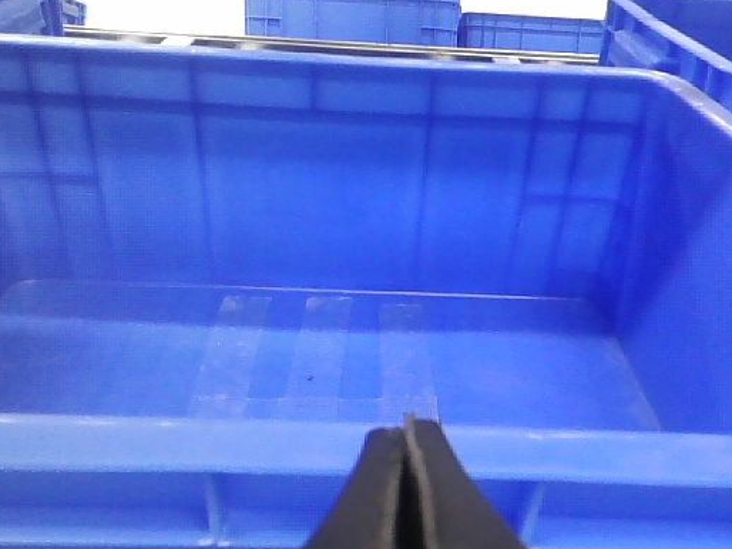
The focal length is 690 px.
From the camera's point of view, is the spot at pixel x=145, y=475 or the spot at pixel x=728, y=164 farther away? The spot at pixel x=728, y=164.
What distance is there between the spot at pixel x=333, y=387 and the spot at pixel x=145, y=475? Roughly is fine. Around 0.25 meters.
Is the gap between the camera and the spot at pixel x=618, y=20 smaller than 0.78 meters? Yep.
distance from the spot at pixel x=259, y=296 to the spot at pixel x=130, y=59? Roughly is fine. Around 0.16 meters.
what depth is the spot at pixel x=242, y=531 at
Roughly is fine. Around 0.14 meters.
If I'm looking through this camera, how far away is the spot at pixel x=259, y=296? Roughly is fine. Around 0.46 meters.
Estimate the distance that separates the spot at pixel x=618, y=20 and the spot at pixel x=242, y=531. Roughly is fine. Around 0.59 meters.
